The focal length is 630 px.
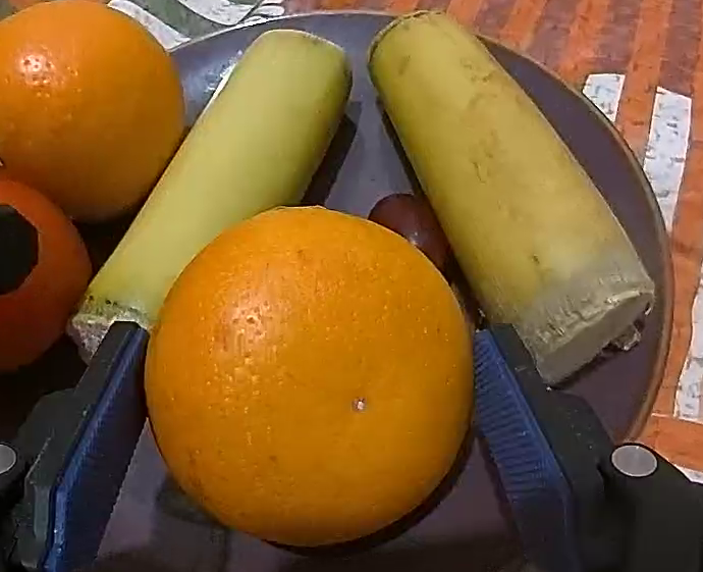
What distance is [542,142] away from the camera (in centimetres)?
13.2

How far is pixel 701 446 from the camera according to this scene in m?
0.13

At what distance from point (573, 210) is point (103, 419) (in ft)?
0.31

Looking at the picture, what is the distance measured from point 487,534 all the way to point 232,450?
0.06 metres

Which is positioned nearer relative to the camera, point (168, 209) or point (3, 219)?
point (3, 219)

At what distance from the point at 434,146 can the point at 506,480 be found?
0.260 feet

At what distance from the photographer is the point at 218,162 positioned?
152 millimetres

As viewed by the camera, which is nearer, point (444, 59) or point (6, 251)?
point (6, 251)

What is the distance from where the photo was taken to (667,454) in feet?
0.43

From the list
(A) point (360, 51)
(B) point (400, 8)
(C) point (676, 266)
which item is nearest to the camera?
(C) point (676, 266)

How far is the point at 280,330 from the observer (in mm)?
100

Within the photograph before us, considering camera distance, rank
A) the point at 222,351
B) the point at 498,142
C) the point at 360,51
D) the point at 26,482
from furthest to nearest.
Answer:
the point at 360,51, the point at 498,142, the point at 222,351, the point at 26,482

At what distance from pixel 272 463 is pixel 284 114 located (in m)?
0.10

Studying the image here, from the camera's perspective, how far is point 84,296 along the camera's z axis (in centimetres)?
14.0

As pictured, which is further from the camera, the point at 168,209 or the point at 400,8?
the point at 400,8

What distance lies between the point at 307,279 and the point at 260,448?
0.03m

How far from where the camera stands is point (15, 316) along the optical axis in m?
0.13

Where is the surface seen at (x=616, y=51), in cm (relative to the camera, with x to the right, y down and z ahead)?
(9.1, -7.6, 18.9)

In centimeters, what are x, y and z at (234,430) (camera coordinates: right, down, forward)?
(-1.8, 2.4, 9.9)

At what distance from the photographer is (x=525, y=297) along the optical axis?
0.12m

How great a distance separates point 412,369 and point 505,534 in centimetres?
4.4

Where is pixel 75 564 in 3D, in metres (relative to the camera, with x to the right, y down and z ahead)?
(-0.035, 0.038, 0.071)

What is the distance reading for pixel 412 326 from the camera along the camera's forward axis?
4.18 inches
